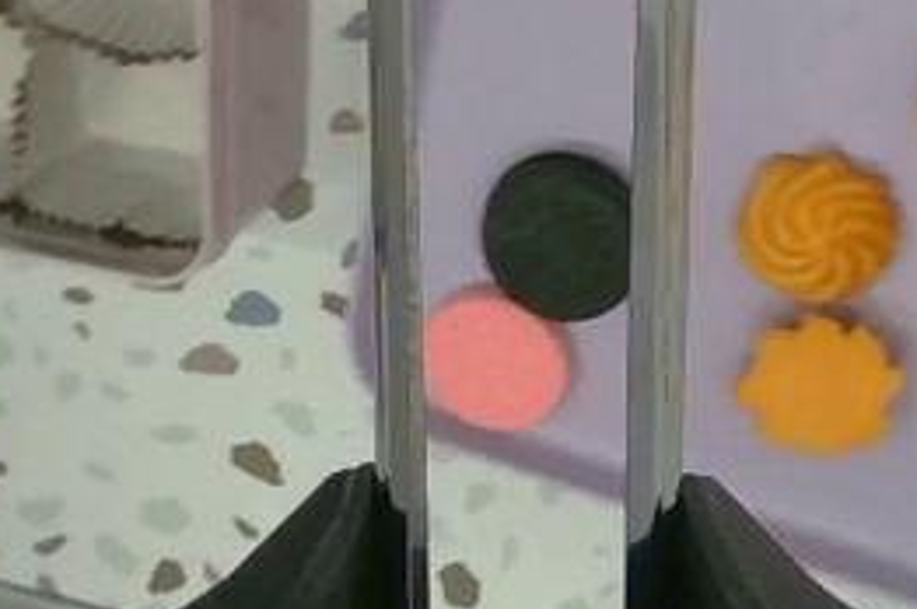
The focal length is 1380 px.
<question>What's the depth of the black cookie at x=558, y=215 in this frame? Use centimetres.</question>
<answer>about 36.8 centimetres</answer>
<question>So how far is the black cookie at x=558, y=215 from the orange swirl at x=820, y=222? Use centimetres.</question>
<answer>about 6.9 centimetres</answer>
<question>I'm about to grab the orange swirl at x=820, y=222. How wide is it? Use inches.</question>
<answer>about 1.6 inches</answer>
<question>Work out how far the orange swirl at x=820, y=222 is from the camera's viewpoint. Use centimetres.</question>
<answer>about 34.9 centimetres</answer>
